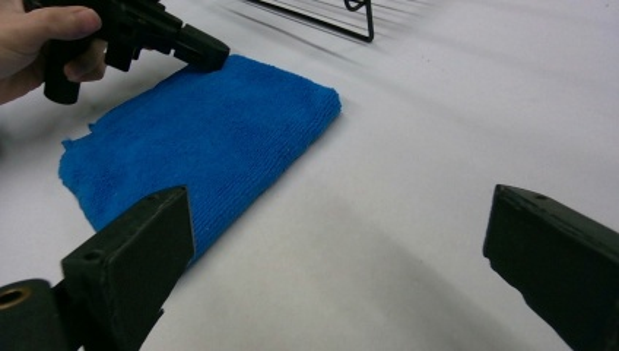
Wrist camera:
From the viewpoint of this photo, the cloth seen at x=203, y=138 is 21 centimetres away.
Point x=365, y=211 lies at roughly 17 centimetres from the camera.
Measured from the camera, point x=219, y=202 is 18 centimetres away.
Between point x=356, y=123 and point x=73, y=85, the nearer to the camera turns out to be point x=356, y=123.
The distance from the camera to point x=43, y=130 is 29 centimetres.
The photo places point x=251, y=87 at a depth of 24 centimetres.
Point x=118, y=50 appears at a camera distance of 24 centimetres.
